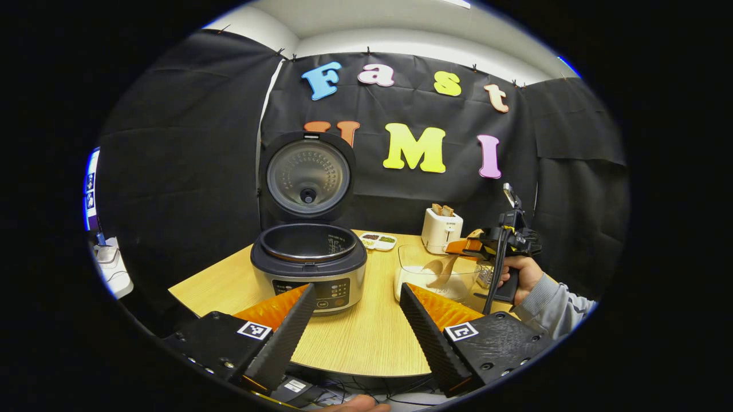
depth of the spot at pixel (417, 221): 95 centimetres
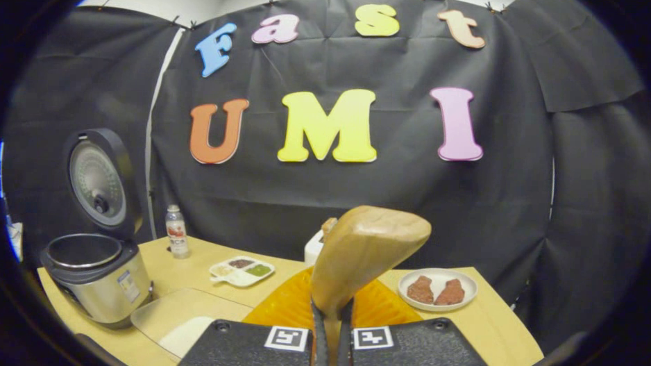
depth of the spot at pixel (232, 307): 39 centimetres
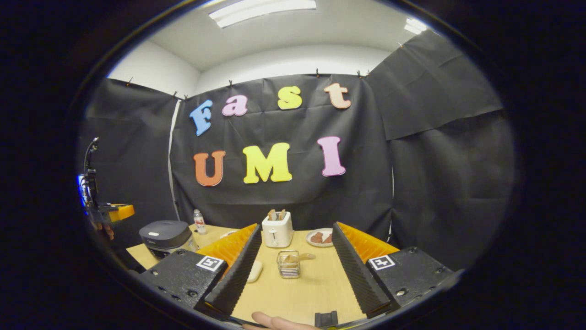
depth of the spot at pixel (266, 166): 106 centimetres
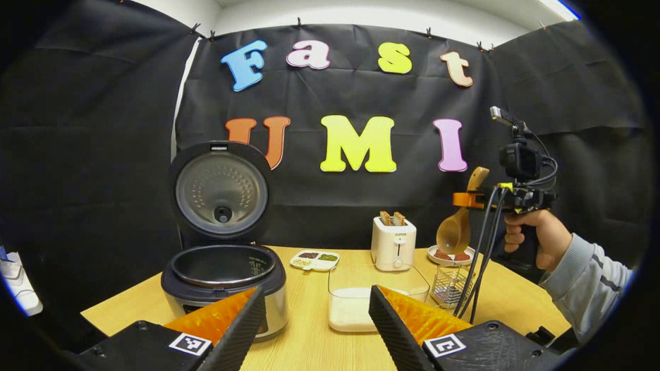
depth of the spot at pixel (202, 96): 95 centimetres
